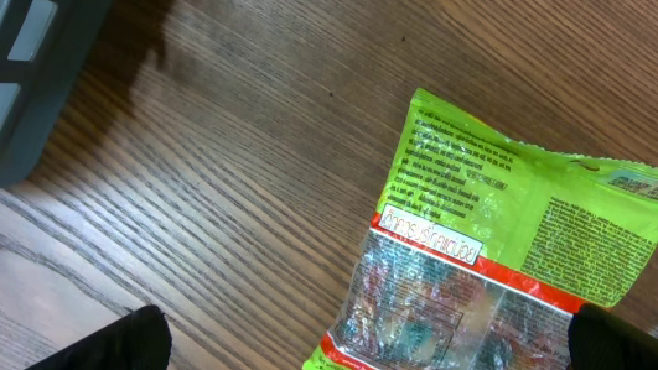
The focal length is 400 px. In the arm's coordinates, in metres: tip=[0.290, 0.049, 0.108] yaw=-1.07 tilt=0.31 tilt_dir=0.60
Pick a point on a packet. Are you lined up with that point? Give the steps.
Packet: at (517, 232)
Going straight down, the gripper lands at: (377, 221)
Error right in the picture ≈ 0.067 m
Error up in the picture ≈ -0.001 m
Picture right, in the arm's axes = (cos(yaw), sin(yaw)) = (cos(-1.07), sin(-1.07)) = (0.480, -0.877)
Picture up, in the arm's axes = (-sin(yaw), cos(yaw)) = (0.877, 0.480)
Move = error right × picture right + error up × picture up = 0.067 × (0.480, -0.877) + (-0.001) × (0.877, 0.480) = (0.031, -0.059) m
Goal = tip + move = (0.290, 0.049) + (0.031, -0.059) = (0.321, -0.010) m
Distance to move = √(0.031² + (-0.059)²) = 0.067 m
Lined up (within 0.02 m)? 0.067 ≥ 0.02, so no
